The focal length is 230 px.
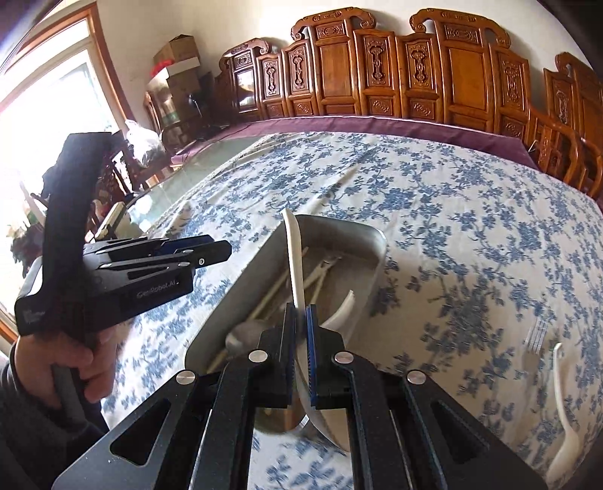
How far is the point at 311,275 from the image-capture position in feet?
0.880

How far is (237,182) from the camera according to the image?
0.496m

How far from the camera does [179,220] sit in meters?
0.437

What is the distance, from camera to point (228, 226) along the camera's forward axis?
0.385 meters

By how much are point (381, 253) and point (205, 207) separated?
377 mm

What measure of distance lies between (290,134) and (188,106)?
138.0 cm

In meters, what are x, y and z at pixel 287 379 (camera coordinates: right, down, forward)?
(-0.004, 0.043, 0.072)

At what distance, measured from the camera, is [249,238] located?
348mm

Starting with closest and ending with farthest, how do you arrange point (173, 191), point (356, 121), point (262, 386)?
point (262, 386), point (173, 191), point (356, 121)

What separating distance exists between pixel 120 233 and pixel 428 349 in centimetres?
68.2

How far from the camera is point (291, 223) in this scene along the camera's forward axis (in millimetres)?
146

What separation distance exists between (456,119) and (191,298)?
1.240 m

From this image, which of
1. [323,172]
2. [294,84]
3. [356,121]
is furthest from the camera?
[294,84]

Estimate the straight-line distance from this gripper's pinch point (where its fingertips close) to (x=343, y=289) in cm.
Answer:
12.6

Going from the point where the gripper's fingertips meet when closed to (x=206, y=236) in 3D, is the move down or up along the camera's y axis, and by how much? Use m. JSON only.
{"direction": "up", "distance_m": 0.053}

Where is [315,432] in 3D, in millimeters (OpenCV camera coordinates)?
(13, 151, 155)

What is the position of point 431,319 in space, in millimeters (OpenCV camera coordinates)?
(131, 64, 199)

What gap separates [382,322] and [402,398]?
159 mm

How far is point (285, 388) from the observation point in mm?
68

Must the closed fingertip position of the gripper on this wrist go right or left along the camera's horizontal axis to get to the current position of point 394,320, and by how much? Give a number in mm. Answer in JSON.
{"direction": "right", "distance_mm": 92}

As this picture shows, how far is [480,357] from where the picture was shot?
0.508ft

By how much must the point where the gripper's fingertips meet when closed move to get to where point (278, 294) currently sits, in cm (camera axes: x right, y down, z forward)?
(-2.6, 1.0, 13.4)

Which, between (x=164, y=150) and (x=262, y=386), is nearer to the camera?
(x=262, y=386)

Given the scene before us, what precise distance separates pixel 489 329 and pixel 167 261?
0.288 metres

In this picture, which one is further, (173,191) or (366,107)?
(366,107)

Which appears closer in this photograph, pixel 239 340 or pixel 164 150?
pixel 239 340

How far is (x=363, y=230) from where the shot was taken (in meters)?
0.235
